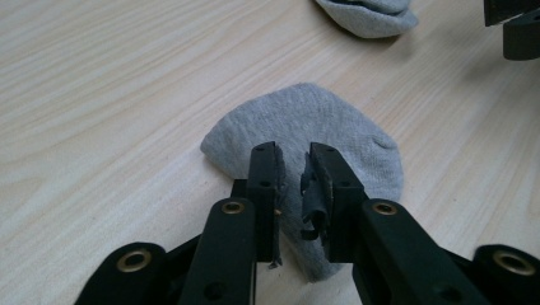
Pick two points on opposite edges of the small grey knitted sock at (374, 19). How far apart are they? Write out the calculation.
True size ≈ 5.3 cm
Endpoints: (333, 19), (415, 19)
Size in pixels = 415 - 333 = 82 px
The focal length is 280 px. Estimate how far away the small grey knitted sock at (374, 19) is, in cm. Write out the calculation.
Distance = focal length · true size / size in pixels = 280 · 5.3 / 82 = 18.1 cm
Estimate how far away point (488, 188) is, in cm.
14.2
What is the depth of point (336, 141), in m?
0.106
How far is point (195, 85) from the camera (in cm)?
16.1
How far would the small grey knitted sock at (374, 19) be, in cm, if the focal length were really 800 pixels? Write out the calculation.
Distance = focal length · true size / size in pixels = 800 · 5.3 / 82 = 51.7 cm
